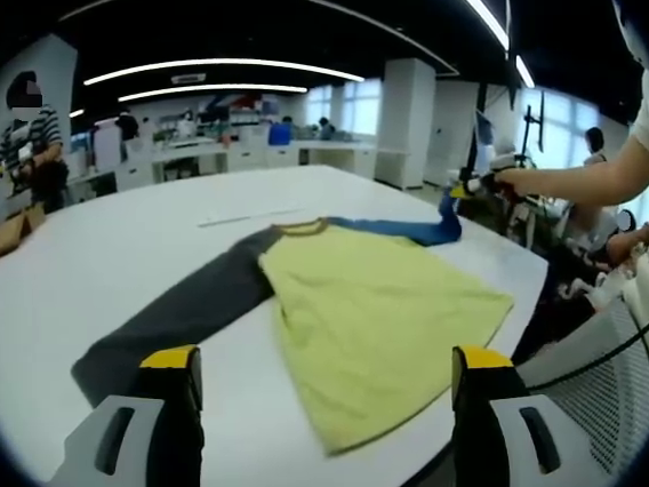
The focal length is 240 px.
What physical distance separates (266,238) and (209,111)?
589.2 cm

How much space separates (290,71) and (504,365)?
261.27 inches

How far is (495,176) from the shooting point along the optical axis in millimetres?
401

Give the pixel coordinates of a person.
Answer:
[31, 138]

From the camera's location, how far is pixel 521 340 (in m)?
0.241

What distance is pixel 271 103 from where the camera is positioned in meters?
5.303

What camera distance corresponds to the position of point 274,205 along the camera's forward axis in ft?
2.160

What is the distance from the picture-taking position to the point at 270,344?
246 mm

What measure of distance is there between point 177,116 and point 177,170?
1701 millimetres

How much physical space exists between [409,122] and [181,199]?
13.543ft

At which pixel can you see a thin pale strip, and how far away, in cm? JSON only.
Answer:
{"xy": [249, 217], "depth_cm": 56.9}

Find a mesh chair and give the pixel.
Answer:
(600, 350)

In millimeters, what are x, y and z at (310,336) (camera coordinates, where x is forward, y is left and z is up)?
(260, 16, -105)

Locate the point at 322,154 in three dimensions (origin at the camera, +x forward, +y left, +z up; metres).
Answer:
(3.524, 0.026, 1.348)

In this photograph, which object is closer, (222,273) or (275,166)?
(222,273)

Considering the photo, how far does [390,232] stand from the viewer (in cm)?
52.4

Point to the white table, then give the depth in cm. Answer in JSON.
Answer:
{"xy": [121, 253], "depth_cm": 38.0}

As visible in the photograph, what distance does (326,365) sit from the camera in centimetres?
22.5

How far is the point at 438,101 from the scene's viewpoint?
3968mm

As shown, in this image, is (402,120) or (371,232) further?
(402,120)

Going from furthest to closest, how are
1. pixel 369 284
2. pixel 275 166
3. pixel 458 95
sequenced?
1. pixel 458 95
2. pixel 275 166
3. pixel 369 284
